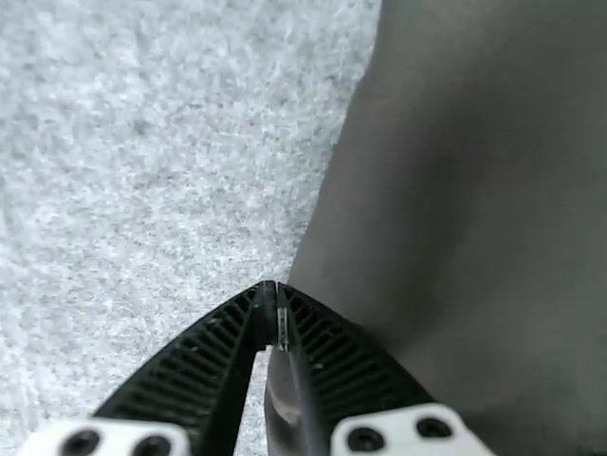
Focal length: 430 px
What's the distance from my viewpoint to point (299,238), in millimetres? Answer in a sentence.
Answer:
From the viewpoint of this photo, point (299,238) is 128 millimetres away.
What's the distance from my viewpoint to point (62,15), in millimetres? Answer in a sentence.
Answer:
From the viewpoint of this photo, point (62,15) is 97 millimetres away.
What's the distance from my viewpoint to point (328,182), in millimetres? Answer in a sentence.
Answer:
From the viewpoint of this photo, point (328,182) is 119 millimetres away.
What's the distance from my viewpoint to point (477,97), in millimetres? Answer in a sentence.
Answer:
From the viewpoint of this photo, point (477,97) is 103 millimetres away.
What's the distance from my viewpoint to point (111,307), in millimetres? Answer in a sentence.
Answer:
From the viewpoint of this photo, point (111,307) is 144 millimetres away.
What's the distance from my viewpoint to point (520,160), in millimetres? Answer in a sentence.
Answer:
From the viewpoint of this photo, point (520,160) is 110 millimetres away.
